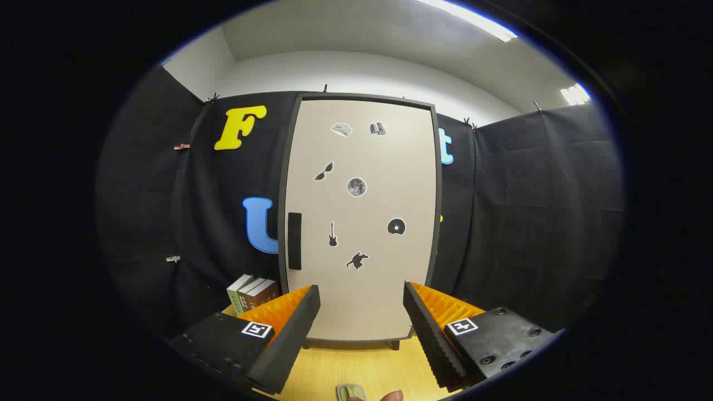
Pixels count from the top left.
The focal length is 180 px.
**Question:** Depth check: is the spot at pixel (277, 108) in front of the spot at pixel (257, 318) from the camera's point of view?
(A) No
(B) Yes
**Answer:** A

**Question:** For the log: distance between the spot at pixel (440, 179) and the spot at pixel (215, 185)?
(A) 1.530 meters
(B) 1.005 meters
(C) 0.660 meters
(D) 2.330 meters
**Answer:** B

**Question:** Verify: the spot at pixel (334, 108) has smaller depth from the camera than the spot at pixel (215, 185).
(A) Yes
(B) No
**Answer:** A

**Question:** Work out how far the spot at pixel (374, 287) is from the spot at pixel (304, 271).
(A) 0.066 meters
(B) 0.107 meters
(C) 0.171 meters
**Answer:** C

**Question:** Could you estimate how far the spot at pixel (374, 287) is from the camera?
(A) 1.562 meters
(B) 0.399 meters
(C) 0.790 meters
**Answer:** B

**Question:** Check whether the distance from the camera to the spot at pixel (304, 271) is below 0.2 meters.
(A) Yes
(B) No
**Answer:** B

